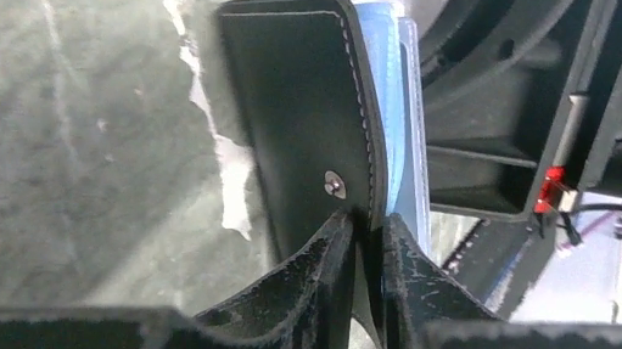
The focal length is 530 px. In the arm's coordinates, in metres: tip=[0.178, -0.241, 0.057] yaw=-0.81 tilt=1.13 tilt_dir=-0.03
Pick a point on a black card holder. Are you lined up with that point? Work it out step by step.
Black card holder: at (292, 45)
Going straight down, the gripper lands at: (281, 200)
Error right in the picture ≈ -0.021 m, after correcting for the viewing angle (in raw pixels, the point is right of the landing spot)
Error up in the picture ≈ 0.048 m
Picture right, in the arm's axes = (cos(yaw), sin(yaw)) = (cos(-0.81), sin(-0.81)) = (0.689, -0.724)
Picture up, in the arm's axes = (-sin(yaw), cos(yaw)) = (0.724, 0.689)
Move = error right × picture right + error up × picture up = -0.021 × (0.689, -0.724) + 0.048 × (0.724, 0.689) = (0.020, 0.048) m
Target = tip + move = (0.178, -0.241) + (0.020, 0.048) = (0.198, -0.193) m
Length of the move = √(0.020² + 0.048²) = 0.052 m
Lined up (within 0.02 m)? 0.052 ≥ 0.02, so no
